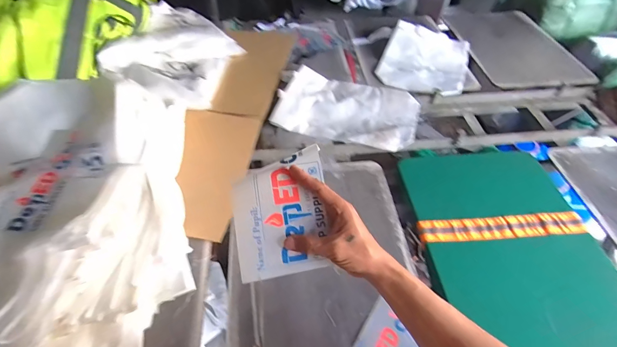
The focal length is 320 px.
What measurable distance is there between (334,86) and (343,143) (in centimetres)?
23.9

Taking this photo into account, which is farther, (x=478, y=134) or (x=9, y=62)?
(x=478, y=134)

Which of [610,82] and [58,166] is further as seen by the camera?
[610,82]

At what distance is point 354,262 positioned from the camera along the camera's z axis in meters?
0.378

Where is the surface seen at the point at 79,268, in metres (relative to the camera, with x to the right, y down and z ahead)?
(-0.367, 0.152, 0.514)

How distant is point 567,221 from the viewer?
0.771 meters

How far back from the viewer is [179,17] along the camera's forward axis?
1.190 metres

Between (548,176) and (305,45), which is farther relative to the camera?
(305,45)

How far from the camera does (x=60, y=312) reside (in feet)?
1.604

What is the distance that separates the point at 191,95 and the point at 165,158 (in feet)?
0.831

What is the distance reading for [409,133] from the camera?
934 mm

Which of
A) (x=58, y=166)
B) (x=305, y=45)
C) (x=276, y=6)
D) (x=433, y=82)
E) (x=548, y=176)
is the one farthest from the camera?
(x=276, y=6)

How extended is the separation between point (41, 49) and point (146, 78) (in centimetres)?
22.8

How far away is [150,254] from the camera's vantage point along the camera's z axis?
0.582 meters

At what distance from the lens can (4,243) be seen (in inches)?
20.96

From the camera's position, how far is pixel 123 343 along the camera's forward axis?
0.537 metres

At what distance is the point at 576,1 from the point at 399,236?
5.899 feet

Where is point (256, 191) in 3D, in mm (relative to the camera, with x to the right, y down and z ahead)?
(-66, 23, 411)

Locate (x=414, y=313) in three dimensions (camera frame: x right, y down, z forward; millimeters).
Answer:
(125, 165, 378)

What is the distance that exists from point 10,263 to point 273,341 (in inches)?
17.75

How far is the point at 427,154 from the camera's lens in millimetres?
943

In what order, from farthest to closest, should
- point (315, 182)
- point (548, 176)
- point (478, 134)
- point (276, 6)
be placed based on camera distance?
point (276, 6)
point (478, 134)
point (548, 176)
point (315, 182)

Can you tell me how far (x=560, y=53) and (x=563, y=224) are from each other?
84.6 centimetres
